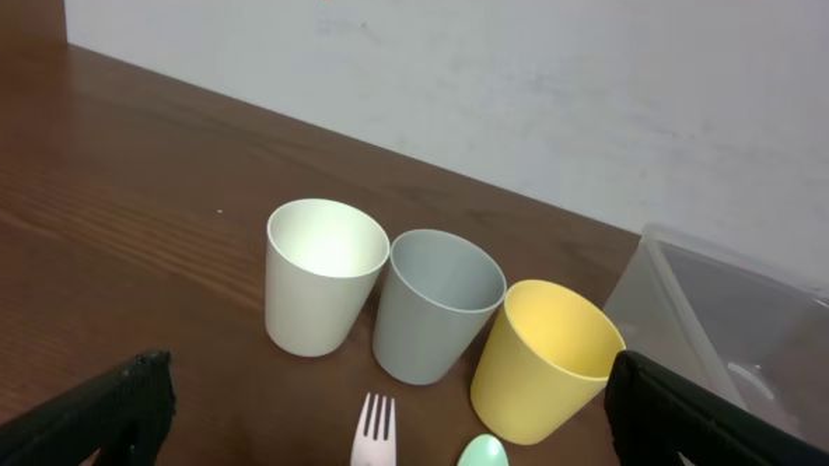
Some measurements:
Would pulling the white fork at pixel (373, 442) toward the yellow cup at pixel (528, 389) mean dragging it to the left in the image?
no
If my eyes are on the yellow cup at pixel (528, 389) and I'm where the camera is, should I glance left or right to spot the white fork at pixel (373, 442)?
left
